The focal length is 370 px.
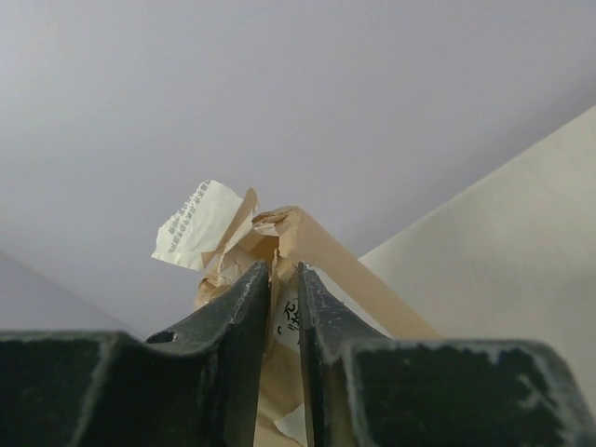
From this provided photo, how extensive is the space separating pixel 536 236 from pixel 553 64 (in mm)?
133

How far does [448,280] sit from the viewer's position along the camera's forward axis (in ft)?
0.795

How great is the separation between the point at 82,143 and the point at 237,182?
17.1cm

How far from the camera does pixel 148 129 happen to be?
0.355 metres

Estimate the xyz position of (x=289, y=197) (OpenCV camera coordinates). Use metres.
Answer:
(-0.008, -0.028, 0.373)

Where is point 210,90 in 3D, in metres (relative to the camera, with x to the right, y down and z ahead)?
(-0.076, -0.118, 0.319)

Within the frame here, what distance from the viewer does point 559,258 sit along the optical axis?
190 millimetres

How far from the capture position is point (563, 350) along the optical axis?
0.160 metres

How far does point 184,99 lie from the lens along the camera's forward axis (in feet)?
1.078

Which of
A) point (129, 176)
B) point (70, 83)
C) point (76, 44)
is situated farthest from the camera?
point (129, 176)

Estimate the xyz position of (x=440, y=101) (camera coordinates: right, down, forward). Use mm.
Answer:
(112, -97, 284)

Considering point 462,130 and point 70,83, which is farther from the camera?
point 70,83

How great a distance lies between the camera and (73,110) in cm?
35.8

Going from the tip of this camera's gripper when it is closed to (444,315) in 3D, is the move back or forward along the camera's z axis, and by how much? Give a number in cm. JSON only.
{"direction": "forward", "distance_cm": 7.6}

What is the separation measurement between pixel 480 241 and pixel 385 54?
15.3cm

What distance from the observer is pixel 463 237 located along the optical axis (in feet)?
0.847

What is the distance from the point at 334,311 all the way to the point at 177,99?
0.977 ft

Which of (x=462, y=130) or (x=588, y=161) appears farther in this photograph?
(x=462, y=130)

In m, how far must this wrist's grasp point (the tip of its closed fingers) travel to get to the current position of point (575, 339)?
0.126

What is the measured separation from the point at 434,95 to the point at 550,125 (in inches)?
3.60

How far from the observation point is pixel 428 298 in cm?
24.6

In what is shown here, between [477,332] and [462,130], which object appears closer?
[477,332]

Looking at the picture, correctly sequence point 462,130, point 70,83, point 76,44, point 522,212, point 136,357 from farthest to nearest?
1. point 70,83
2. point 76,44
3. point 462,130
4. point 522,212
5. point 136,357

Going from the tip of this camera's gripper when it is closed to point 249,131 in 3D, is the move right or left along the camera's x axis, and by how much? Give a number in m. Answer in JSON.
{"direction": "left", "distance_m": 0.045}

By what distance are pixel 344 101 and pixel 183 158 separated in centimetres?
17.1

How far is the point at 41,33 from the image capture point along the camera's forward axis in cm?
31.7

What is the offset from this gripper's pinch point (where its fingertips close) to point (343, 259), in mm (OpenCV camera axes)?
(19, -4, 15)
